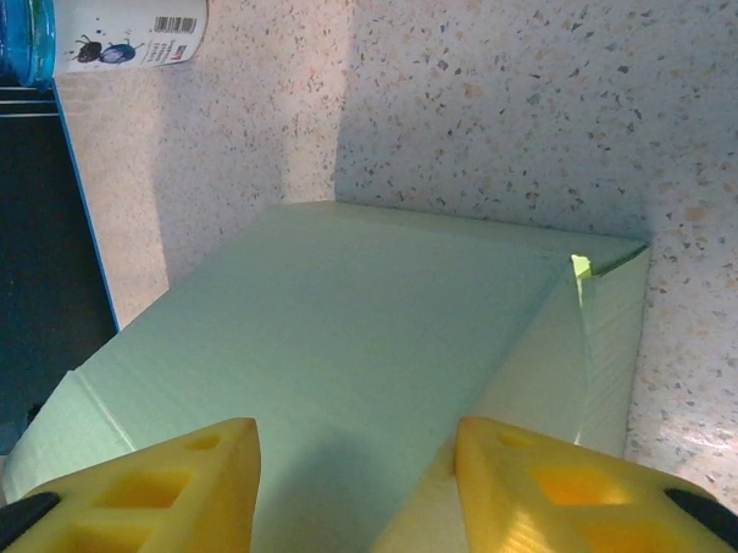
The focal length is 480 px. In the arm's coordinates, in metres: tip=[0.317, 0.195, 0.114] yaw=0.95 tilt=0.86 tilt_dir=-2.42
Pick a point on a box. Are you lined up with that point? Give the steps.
Box: at (354, 327)
Spot straight below the gripper: (372, 433)
Offset right in the picture ≈ -0.027 m
Offset up in the picture ≈ 0.009 m
Picture right, in the arm's axes = (cos(yaw), sin(yaw)) = (cos(0.95), sin(0.95)) = (0.582, 0.813)
Picture up, in the arm's axes = (-sin(yaw), cos(yaw)) = (-0.813, 0.582)
Move = offset right × picture right + offset up × picture up = -0.027 × (0.582, 0.813) + 0.009 × (-0.813, 0.582) = (-0.023, -0.017) m
Target = tip + move = (0.317, 0.195) + (-0.023, -0.017) = (0.294, 0.178) m
Length of the move = √((-0.023)² + (-0.017)²) = 0.029 m
Lined up (within 0.02 m)? 0.029 ≥ 0.02, so no
